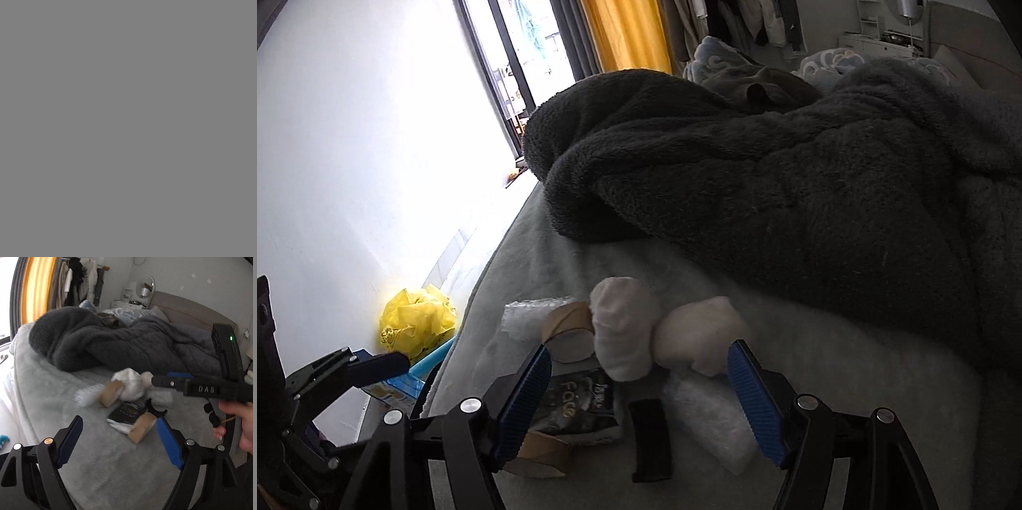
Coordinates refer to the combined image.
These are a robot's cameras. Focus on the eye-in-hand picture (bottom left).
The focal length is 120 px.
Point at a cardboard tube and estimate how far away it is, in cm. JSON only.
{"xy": [110, 392], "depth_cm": 22.0}
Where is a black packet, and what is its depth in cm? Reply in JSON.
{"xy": [127, 412], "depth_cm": 21.6}
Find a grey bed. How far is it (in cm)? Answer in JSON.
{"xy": [46, 393], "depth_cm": 23.0}
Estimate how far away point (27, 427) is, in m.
0.17
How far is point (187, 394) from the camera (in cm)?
12.1
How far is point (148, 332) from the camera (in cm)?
42.2
